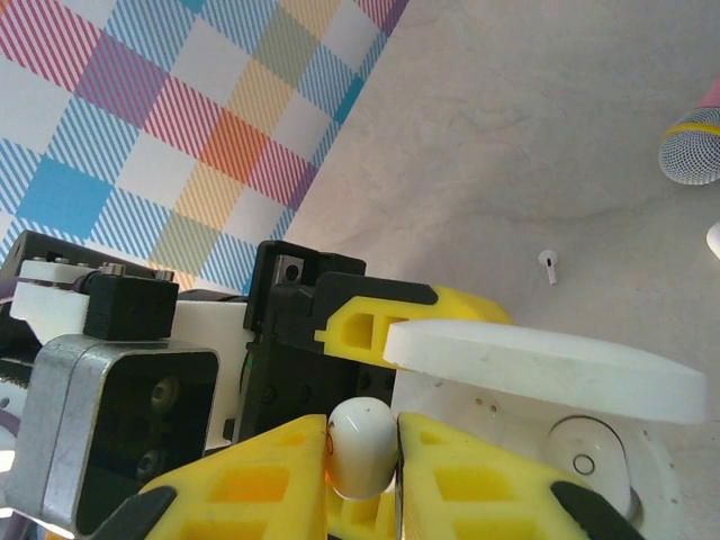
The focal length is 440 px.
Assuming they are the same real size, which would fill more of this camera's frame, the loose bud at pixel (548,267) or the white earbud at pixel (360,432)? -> The white earbud.
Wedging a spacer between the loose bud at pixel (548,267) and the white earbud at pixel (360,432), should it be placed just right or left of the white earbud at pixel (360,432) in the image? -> Right.
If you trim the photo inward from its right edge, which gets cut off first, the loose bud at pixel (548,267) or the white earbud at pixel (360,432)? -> The loose bud.
